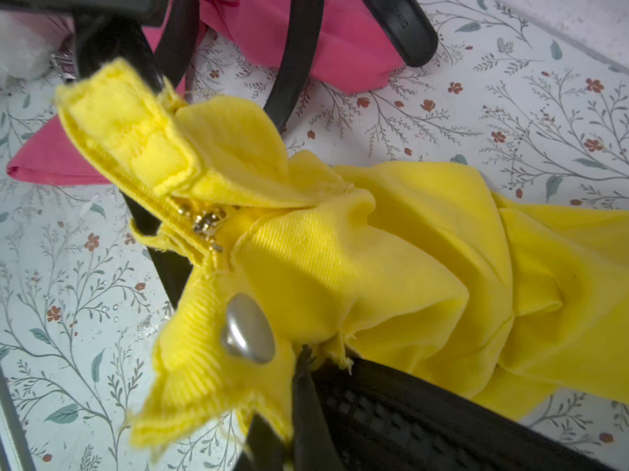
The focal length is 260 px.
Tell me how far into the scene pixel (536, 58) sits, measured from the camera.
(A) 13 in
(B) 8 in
(A) 13 in
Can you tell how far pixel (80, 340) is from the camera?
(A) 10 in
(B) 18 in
(A) 10 in
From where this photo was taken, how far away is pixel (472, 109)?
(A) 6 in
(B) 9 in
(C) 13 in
(C) 13 in
